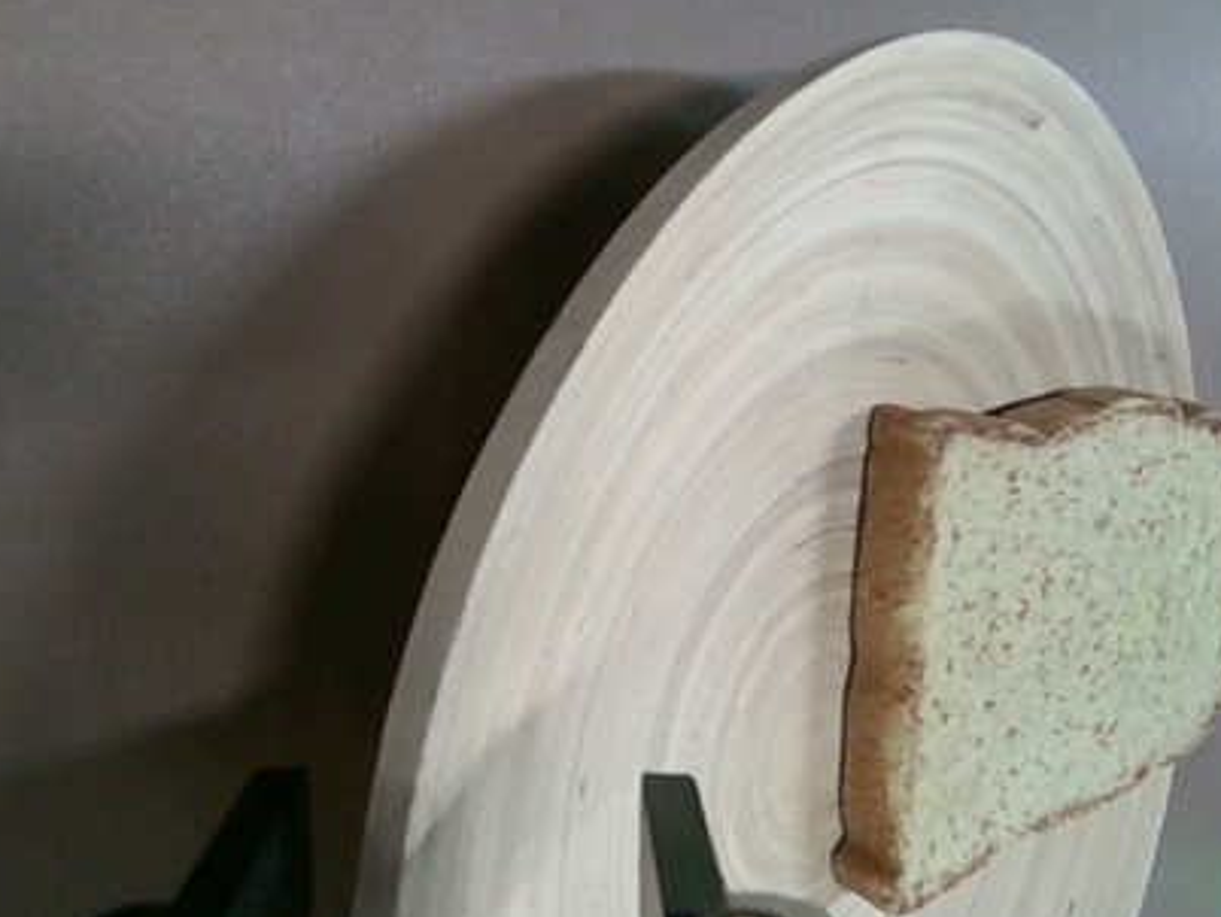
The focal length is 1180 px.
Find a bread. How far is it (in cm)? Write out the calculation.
Pixel: (1058, 545)
Edges: (1037, 830), (1072, 394)
Apparent size = sqrt((1072 - 1037)^2 + (830 - 394)^2) = 437 px
Real size: about 11.0 cm
Depth = focal length * real size / apparent size = 1180 * 11.0 / 437 = 29.7 cm
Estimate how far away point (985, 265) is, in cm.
26.4
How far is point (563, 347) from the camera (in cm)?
16.0
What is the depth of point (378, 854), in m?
0.149
